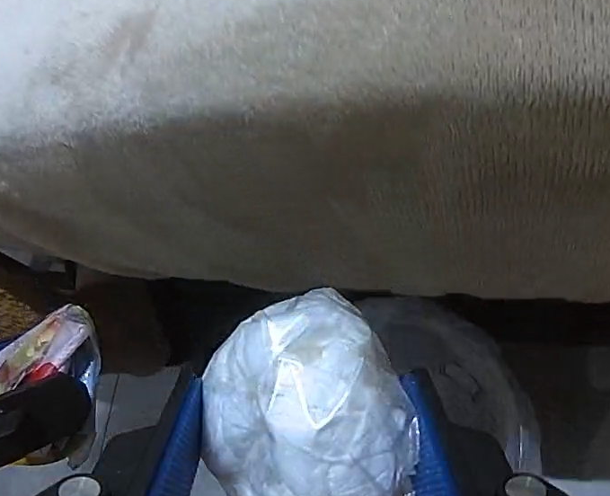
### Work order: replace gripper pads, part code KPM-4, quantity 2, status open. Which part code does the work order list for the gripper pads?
The work order lists part code KPM-4.

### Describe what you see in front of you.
A gripper with blue pads is holding a white, crinkled bundle that looks wrapped in shiny plastic. Behind it, a fuzzy beige cover drapes over something like a bed or sofa, with a dark gap beneath it. A clear, rounded plastic-looking item sits behind the bundle on the right, and a colorful package is at the left edge.

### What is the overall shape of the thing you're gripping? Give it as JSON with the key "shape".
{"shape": "rounded"}

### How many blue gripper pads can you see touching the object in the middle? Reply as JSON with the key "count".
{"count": 2}

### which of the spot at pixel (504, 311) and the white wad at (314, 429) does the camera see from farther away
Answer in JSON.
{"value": "spot at pixel (504, 311)"}

